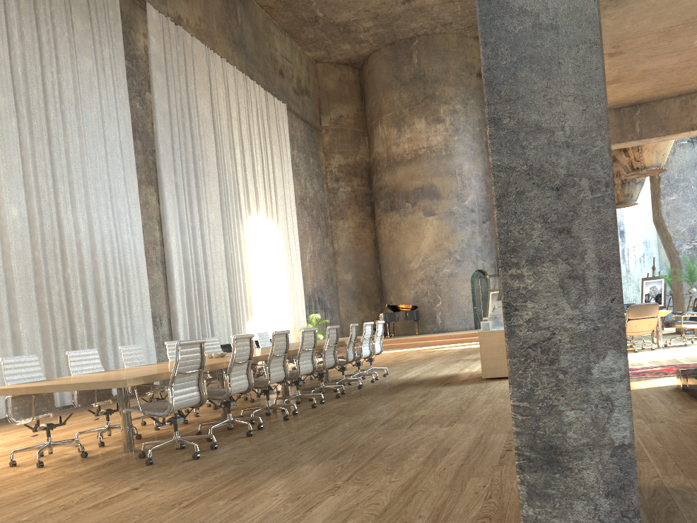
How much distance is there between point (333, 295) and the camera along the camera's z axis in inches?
975

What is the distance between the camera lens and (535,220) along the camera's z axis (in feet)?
8.10

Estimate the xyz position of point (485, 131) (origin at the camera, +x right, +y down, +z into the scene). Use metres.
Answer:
(5.37, -5.00, 25.14)

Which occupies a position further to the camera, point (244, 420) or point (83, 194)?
point (83, 194)

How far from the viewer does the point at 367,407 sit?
289 inches

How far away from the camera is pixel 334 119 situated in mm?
26131

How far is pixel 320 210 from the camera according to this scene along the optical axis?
2460cm

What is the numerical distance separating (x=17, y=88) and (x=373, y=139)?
54.7 ft

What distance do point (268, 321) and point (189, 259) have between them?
439 centimetres

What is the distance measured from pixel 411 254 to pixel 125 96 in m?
13.2

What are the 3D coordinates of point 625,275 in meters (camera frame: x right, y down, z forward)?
(9.78, 0.50, 22.01)

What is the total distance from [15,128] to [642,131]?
9.88 metres

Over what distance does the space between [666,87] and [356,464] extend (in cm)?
739

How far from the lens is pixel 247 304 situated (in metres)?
17.3

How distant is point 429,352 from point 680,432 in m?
13.1

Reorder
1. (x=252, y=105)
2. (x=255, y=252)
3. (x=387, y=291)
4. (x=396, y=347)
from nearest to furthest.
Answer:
(x=255, y=252), (x=252, y=105), (x=396, y=347), (x=387, y=291)

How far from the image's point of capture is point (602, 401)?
7.66ft

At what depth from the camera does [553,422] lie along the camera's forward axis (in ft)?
7.83

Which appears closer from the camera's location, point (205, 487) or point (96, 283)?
point (205, 487)

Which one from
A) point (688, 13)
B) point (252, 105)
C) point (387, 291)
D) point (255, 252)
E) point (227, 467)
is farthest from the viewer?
point (387, 291)

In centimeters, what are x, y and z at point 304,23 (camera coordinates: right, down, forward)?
(-154, -819, 2292)

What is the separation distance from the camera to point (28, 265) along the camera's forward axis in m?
10.3

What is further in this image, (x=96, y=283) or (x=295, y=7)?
(x=295, y=7)
